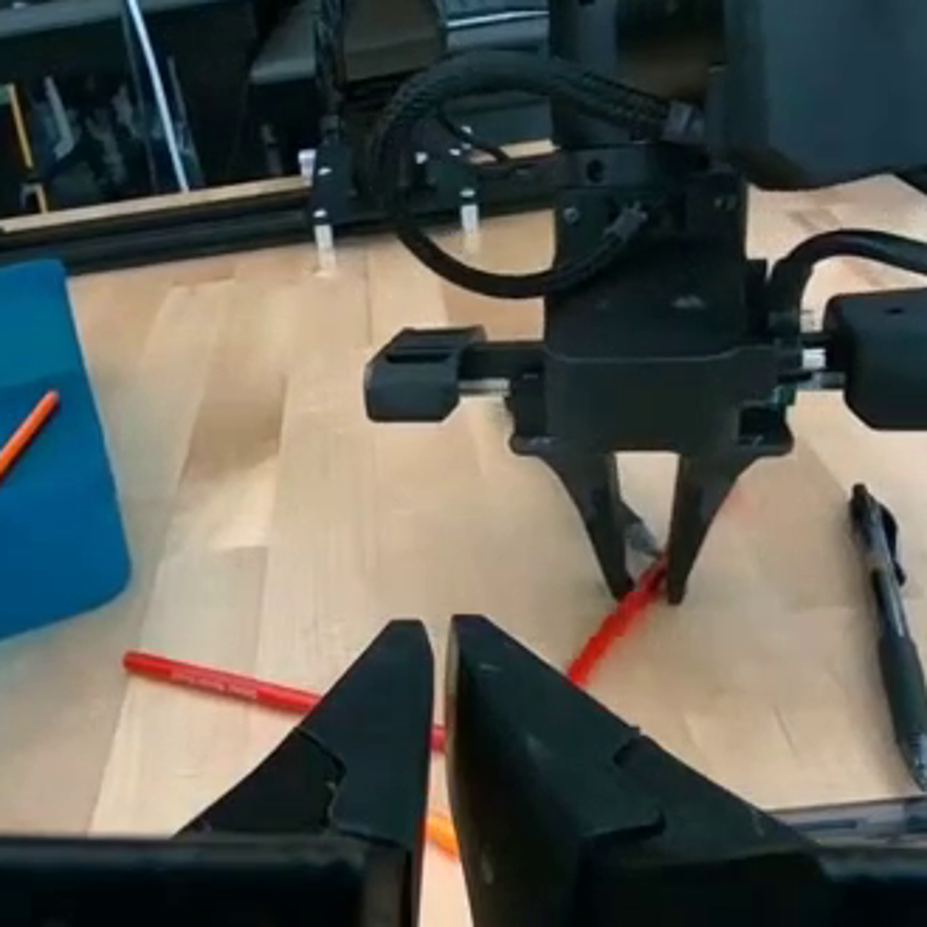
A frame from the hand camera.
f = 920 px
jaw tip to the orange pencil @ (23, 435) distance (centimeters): 40.8
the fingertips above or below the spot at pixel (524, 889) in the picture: above
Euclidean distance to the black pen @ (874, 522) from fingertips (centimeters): 28.7
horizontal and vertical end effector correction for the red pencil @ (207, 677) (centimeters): left 6.3, down 11.4
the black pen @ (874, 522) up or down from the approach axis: down
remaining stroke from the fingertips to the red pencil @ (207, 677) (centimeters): 18.6
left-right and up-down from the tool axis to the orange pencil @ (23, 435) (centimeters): left 18.3, down 7.4
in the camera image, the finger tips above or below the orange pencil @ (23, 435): below
